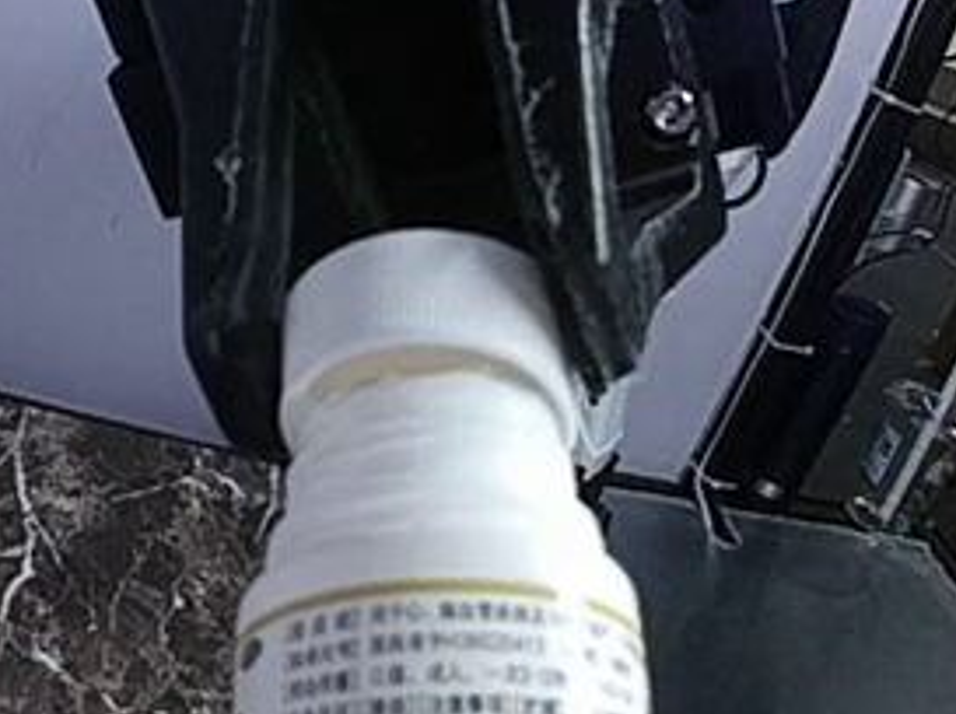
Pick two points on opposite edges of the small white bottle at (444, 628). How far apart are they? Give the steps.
Physical span ~ 3.1 cm
Edge pixels: (239, 628), (639, 628)
Span in pixels = 639 - 239 = 400 px
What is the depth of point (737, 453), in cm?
93.6
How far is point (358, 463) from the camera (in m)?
0.090
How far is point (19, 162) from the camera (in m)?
0.761
